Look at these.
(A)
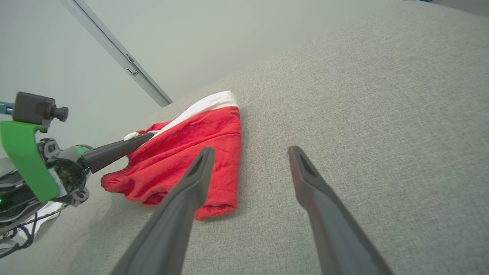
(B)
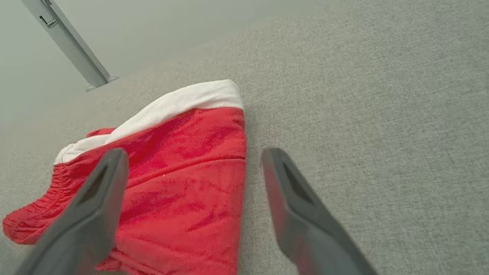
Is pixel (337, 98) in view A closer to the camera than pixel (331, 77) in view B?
yes
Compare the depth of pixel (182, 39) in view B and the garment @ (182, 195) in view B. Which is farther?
pixel (182, 39) in view B
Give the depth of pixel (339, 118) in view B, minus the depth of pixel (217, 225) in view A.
0.064 meters
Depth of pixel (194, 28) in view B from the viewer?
roughly 0.740 meters
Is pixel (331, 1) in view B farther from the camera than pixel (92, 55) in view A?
no
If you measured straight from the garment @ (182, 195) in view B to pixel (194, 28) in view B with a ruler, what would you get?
roughly 0.603 meters
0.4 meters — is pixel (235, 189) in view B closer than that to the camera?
yes
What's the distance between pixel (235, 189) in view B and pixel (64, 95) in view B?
roughly 0.818 meters
